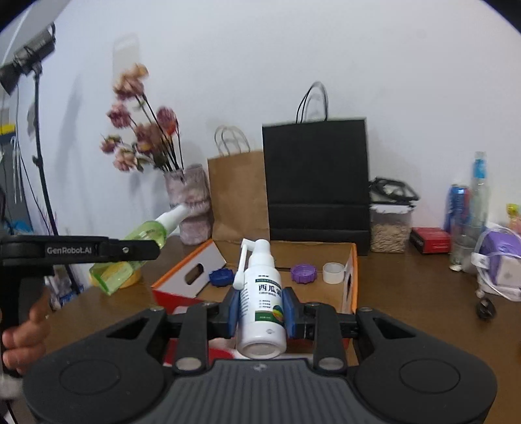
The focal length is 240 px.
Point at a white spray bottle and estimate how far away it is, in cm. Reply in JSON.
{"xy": [261, 334], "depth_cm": 10.6}
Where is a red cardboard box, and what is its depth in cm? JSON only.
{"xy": [427, 239], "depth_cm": 49.4}
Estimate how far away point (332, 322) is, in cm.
8.1
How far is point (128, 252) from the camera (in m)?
0.16
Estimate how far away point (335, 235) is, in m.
0.57
